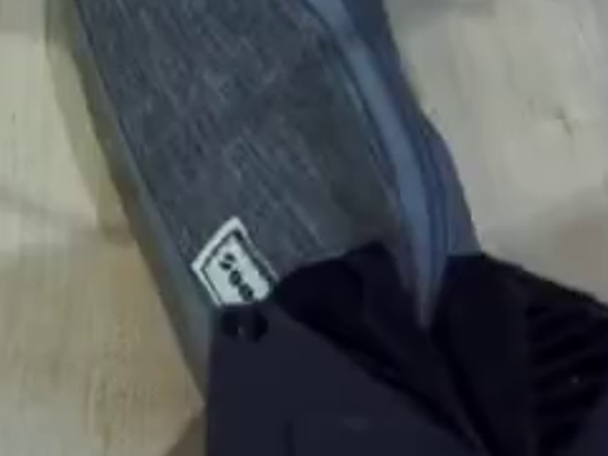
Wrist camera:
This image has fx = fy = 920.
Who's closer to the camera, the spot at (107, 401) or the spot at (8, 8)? spot at (107, 401)
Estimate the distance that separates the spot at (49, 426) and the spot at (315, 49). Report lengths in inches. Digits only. 4.9
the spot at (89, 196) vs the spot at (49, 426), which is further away spot at (89, 196)
